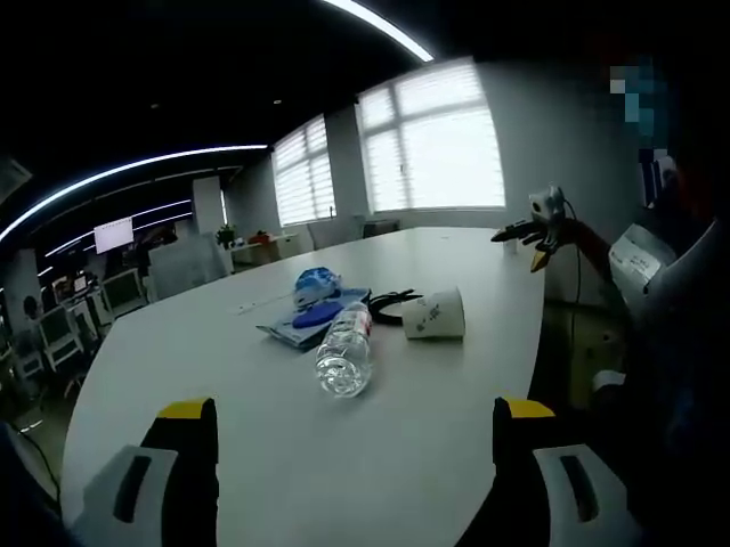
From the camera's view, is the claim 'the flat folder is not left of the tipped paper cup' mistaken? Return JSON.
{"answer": "yes"}
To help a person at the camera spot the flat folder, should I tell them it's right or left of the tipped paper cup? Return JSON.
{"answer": "left"}
